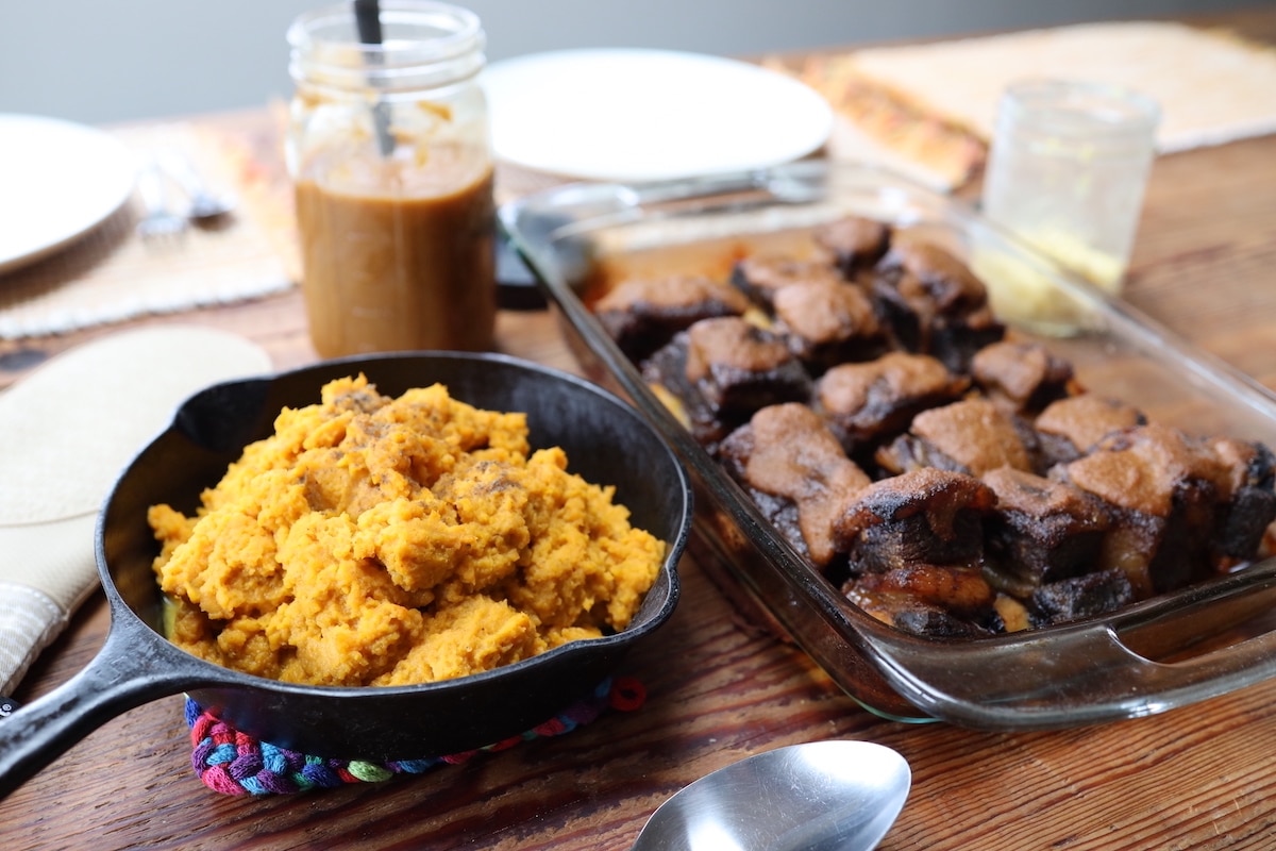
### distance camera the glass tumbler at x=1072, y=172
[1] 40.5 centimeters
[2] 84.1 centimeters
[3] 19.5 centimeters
2

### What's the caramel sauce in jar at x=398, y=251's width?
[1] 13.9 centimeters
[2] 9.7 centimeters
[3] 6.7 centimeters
2

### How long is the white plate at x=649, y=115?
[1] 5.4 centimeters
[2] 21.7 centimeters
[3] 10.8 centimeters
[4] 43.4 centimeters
2

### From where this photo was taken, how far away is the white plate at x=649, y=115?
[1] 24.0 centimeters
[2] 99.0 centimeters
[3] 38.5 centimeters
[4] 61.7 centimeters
2

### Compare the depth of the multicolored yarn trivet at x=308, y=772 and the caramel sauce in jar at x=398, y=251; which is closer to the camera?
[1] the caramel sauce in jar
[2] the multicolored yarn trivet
2

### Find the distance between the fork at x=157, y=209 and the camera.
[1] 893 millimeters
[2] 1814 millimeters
1

